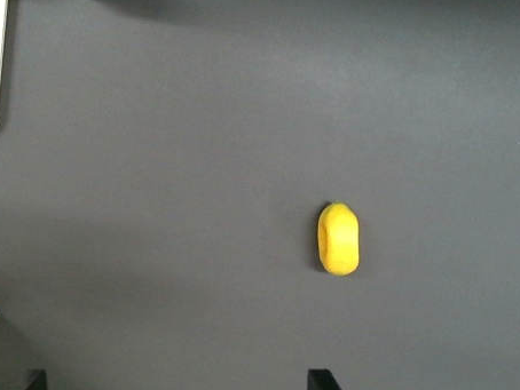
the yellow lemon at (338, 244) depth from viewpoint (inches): 19.1
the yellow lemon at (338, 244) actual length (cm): 8.1
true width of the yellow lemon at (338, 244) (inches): 1.7
